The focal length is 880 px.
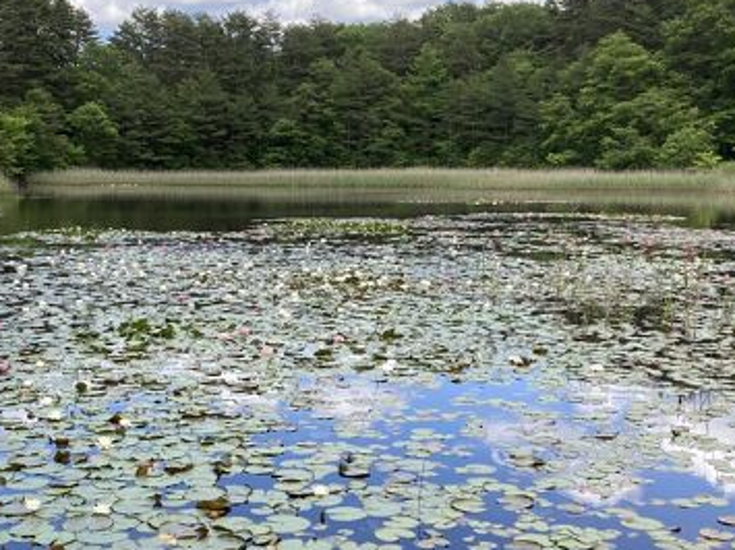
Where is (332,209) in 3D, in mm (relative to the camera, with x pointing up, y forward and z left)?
(2186, 30179, 1226)

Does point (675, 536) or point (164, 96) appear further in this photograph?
point (164, 96)

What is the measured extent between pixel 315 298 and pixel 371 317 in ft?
4.00

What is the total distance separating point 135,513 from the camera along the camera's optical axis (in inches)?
160

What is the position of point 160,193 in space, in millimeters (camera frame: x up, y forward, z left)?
(4105, 44357, 10480)

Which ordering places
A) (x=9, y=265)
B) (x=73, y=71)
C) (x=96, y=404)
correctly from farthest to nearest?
(x=73, y=71)
(x=9, y=265)
(x=96, y=404)

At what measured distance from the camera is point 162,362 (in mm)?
7163

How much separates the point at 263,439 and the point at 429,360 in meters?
2.50

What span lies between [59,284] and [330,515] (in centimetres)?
809

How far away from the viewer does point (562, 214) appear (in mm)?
27427

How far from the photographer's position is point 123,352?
745 centimetres

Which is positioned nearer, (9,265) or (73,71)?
(9,265)

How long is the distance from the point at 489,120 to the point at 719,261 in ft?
176

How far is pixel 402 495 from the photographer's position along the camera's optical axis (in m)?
4.42

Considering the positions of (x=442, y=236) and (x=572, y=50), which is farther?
(x=572, y=50)

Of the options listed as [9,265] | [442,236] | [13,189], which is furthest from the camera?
[13,189]

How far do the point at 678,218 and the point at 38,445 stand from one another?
23164 mm

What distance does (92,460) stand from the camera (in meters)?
4.75

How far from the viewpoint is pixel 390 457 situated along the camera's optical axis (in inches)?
197

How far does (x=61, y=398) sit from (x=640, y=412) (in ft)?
13.1

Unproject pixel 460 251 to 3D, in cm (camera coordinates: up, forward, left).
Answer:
(40, 1582, -163)

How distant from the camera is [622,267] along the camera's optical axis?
1357 cm

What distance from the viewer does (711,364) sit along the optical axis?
7.47 meters
